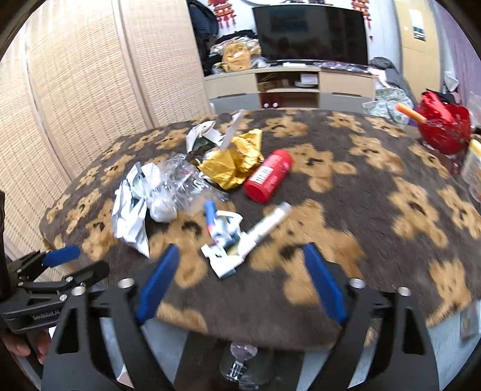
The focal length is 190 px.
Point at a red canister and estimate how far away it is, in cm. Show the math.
Pixel: (268, 177)
Edge pixels: (258, 167), (280, 184)
Apparent size = √((280 - 258)² + (184 - 167)²) = 28 px
Real size ≈ 3.6 cm
Depth = focal length × real size / apparent size = 190 × 3.6 / 28 = 24.4 cm
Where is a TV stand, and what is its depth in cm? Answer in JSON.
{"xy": [295, 87], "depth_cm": 130.3}
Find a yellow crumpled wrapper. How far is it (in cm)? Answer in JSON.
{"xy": [237, 159], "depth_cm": 24.5}
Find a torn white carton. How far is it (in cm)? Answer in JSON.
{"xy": [240, 241], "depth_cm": 17.2}
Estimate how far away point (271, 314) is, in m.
0.135
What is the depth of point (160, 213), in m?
0.221
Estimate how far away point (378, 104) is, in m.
1.041
